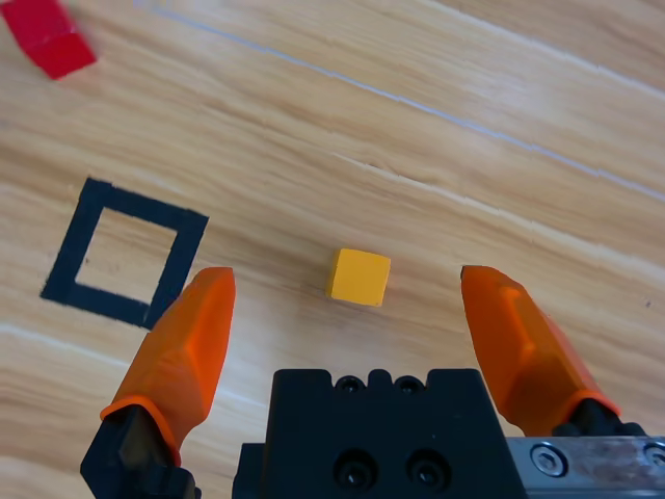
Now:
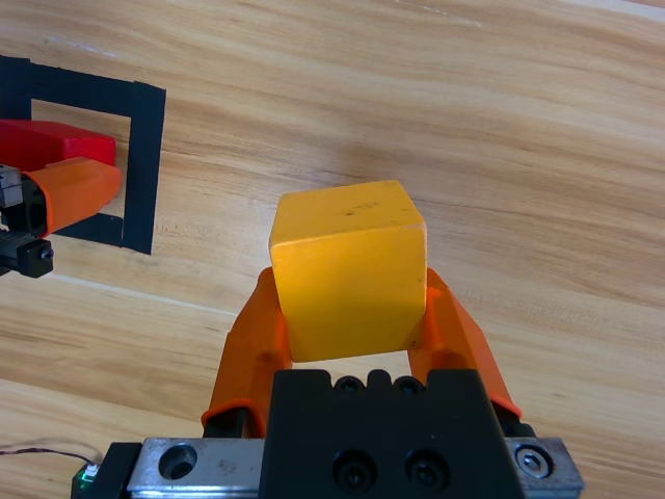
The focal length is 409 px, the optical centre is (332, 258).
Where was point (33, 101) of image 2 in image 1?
[105, 210]
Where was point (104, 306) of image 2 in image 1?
[110, 376]
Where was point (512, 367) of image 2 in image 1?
hidden
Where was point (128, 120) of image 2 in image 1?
[175, 233]
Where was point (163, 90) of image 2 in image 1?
[207, 218]
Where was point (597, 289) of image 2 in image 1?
hidden
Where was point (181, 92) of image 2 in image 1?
[219, 220]
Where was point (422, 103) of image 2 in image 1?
[381, 250]
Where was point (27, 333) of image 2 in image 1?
[25, 398]
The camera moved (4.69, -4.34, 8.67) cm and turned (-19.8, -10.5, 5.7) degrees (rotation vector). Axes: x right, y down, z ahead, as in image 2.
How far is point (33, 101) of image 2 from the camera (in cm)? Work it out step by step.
Match in image 1: (105, 210)
Lens distortion: small
Corrected for the turn = (105, 210) rotated by (19.8, 10.5, -5.7) degrees = (169, 86)
Disparity in x = 169 - 33 = 136 px
Pixels from centre = 169 - 332 = -163 px
Depth = (focal length * move right - pixels from centre * move ahead) / disparity = (409 * 4.69 - (-163) * 8.67) / 136 = (1918.21 - (-1413.21)) / 136 = 3331.42 / 136 = 24.5 cm
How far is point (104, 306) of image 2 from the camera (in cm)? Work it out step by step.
Match in image 1: (110, 376)
Lens distortion: small
Corrected for the turn = (110, 376) rotated by (19.8, 10.5, -5.7) degrees = (211, 244)
Disparity in x = 211 - 104 = 107 px
Pixels from centre = 211 - 332 = -121 px
Depth = (focal length * move right - pixels from centre * move ahead) / disparity = (409 * 4.69 - (-121) * 8.67) / 107 = (1918.21 - (-1049.07)) / 107 = 2967.28 / 107 = 27.7 cm
